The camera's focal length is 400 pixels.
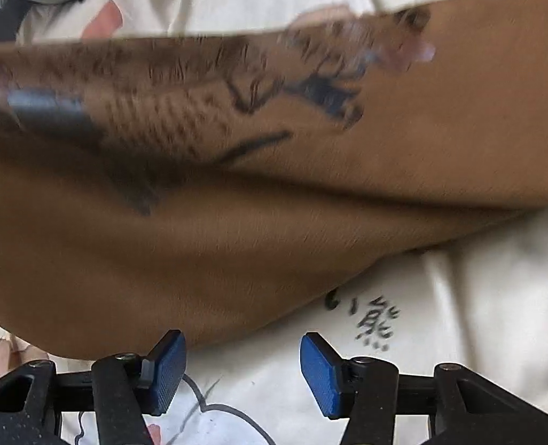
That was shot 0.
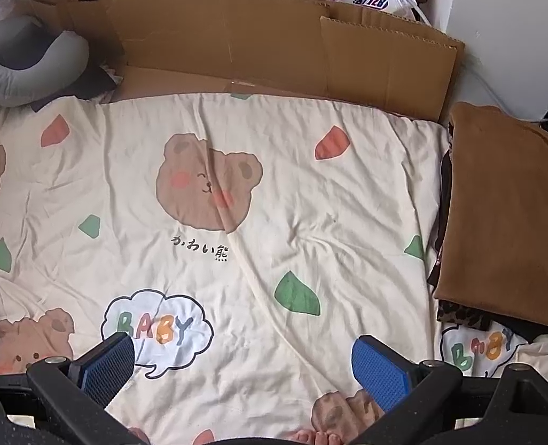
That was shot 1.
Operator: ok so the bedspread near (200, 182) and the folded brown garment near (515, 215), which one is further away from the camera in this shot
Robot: the bedspread
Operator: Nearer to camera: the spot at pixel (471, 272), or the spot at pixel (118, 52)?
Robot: the spot at pixel (471, 272)
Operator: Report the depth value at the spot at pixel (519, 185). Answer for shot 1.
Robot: 19.9 in
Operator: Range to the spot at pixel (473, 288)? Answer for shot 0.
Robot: 6.9 in
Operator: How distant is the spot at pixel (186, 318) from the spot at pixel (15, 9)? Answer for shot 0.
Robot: 24.0 in
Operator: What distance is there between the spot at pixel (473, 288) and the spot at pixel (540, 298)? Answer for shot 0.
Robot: 1.4 in
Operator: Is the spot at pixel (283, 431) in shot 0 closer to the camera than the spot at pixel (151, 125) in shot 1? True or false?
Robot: true
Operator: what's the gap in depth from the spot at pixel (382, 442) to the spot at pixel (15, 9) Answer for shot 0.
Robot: 16.5 in
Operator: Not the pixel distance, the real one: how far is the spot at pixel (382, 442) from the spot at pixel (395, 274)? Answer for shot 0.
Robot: 5.6 in
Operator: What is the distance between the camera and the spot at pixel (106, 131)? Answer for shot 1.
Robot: 29.9 in
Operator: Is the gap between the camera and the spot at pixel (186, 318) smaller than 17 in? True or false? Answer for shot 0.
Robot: true
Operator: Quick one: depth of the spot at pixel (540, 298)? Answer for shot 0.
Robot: 6.2 in
